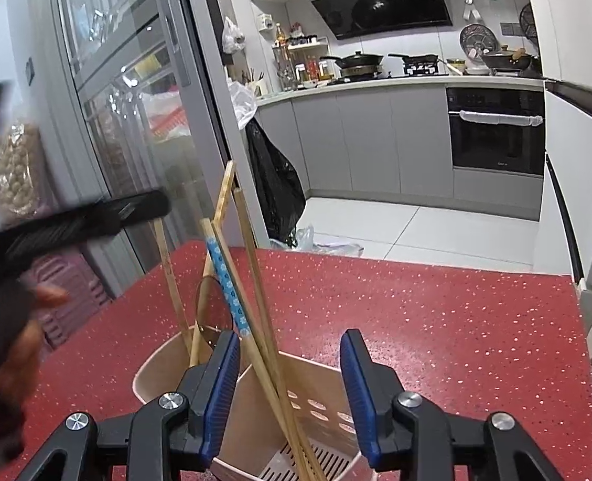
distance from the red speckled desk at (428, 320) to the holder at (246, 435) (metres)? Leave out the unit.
0.259
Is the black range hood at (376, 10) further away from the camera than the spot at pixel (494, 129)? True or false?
True
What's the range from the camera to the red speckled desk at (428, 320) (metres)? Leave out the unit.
0.363
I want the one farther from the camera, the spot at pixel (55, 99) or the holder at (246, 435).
spot at pixel (55, 99)
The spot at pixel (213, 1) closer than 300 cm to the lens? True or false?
True
